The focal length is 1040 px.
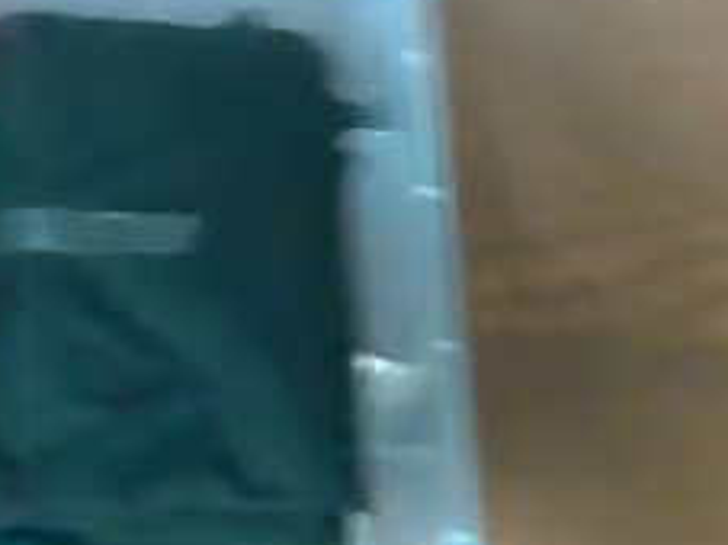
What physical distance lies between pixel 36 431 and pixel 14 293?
1.65 inches

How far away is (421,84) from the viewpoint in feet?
1.148

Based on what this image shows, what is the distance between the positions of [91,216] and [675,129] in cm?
31.7

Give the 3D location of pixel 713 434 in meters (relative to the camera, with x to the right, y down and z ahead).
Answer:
(0.151, 0.070, 0.458)

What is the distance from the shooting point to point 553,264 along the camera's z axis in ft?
1.583

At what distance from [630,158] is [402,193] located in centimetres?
20.3

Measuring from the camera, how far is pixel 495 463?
1.449ft

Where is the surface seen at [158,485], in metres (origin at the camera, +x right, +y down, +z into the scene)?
(-0.059, 0.061, 0.297)

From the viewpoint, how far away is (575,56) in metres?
0.531

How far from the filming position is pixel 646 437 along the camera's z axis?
1.490ft

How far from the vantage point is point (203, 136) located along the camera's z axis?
0.333 m

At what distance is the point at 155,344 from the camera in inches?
12.15

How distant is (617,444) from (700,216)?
123 millimetres

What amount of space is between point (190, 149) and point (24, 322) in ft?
0.248

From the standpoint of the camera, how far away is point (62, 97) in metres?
0.325

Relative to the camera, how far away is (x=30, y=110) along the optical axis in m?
0.322

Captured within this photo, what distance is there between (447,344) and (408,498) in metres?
0.048

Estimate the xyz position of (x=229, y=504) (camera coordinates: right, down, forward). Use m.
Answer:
(-0.039, 0.068, 0.301)
